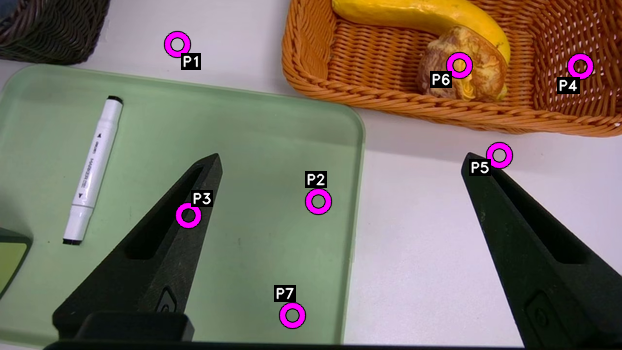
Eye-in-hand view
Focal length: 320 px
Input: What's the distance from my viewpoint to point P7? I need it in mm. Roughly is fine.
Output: Roughly 290 mm.
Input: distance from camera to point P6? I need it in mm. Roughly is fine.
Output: Roughly 270 mm.
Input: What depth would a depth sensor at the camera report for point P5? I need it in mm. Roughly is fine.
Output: Roughly 337 mm.
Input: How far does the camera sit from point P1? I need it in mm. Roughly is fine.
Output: Roughly 364 mm.
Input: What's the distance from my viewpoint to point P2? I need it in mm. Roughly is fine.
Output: Roughly 318 mm.
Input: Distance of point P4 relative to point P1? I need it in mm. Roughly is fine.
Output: Roughly 420 mm.
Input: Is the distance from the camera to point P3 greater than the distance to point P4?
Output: No.
